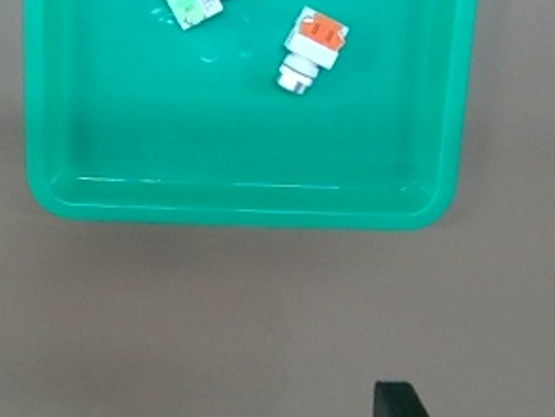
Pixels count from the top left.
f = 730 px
what is distance of pixel 121,380 to the camera
roughly 64.0 cm
Report the depth value at pixel 87,121.
roughly 56.4 cm
what is distance of pixel 297,295 to the camera
roughly 63.1 cm
Can you estimate how far pixel 331,129 is from pixel 297,295?
roughly 14.4 cm
From the camera's point of view, is pixel 221,402 more than 100 cm away? Return a boolean.
false
What is the distance between the camera and pixel 331,129?
roughly 58.9 cm
Tell me how far into the scene pixel 106,350 sits, measured from the camera.
roughly 62.9 cm
